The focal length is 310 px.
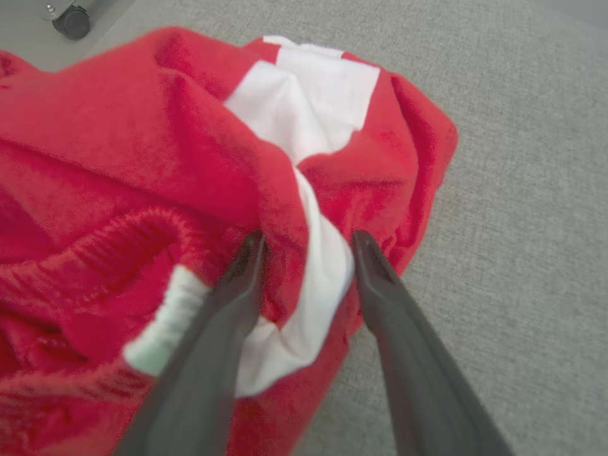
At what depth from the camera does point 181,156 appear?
10.5 cm

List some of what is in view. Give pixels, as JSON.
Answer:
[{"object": "crumpled red garment", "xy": [71, 158]}, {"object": "small black wheel", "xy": [71, 22]}]

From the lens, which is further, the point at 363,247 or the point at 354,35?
the point at 354,35

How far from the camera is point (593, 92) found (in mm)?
154

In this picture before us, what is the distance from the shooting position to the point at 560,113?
14.9cm

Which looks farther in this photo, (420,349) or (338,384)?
(338,384)

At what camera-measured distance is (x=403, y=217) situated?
128mm

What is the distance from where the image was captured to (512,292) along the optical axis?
0.121 m

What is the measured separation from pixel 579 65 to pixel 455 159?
0.107 metres

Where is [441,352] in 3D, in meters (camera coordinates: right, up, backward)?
(0.029, -0.027, -0.066)

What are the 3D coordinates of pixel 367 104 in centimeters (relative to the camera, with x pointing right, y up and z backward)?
(2.5, 5.0, -12.3)

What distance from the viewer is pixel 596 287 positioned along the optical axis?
0.389 feet

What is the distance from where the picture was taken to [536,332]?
11.5cm

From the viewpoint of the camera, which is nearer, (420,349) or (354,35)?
(420,349)

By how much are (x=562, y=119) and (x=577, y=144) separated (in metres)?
0.016

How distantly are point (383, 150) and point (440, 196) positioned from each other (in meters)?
0.036

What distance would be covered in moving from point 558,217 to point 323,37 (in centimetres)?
15.5

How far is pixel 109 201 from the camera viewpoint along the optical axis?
0.105 m
